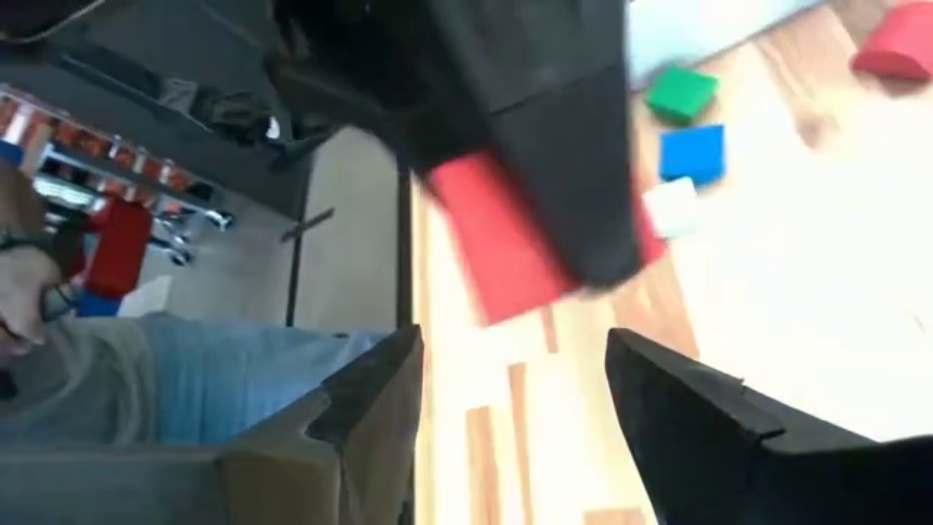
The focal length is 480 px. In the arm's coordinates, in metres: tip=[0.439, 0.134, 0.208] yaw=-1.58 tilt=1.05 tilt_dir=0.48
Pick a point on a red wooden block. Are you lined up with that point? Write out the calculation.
Red wooden block: at (895, 56)
Spot straight below the gripper: (739, 450)
Error right in the picture ≈ 0.127 m
Error up in the picture ≈ 0.181 m
Picture right, in the arm's axes = (cos(yaw), sin(yaw)) = (cos(-1.58), sin(-1.58)) = (-0.009, -1.000)
Picture up, in the arm's axes = (-sin(yaw), cos(yaw)) = (1.000, -0.009)
Move = error right × picture right + error up × picture up = 0.127 × (-0.009, -1.000) + 0.181 × (1.000, -0.009) = (0.180, -0.129) m
Target = tip + move = (0.439, 0.134) + (0.180, -0.129) = (0.619, 0.005) m
Distance to move = √(0.180² + (-0.129)²) = 0.221 m
Lined up (within 0.02 m)? 0.221 ≥ 0.02, so no
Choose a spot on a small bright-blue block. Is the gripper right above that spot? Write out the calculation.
Small bright-blue block: at (691, 146)
Spot straight below the gripper: (739, 450)
Error right in the picture ≈ 0.023 m (as if seen from straight overhead; perspective puts the point's pixel left of the landing spot)
Error up in the picture ≈ 0.176 m
Picture right, in the arm's axes = (cos(yaw), sin(yaw)) = (cos(-1.58), sin(-1.58)) = (-0.009, -1.000)
Picture up, in the arm's axes = (-sin(yaw), cos(yaw)) = (1.000, -0.009)
Move = error right × picture right + error up × picture up = 0.023 × (-0.009, -1.000) + 0.176 × (1.000, -0.009) = (0.176, -0.025) m
Target = tip + move = (0.439, 0.134) + (0.176, -0.025) = (0.615, 0.109) m
Distance to move = √(0.176² + (-0.025)²) = 0.178 m
Lined up (within 0.02 m)? 0.178 ≥ 0.02, so no
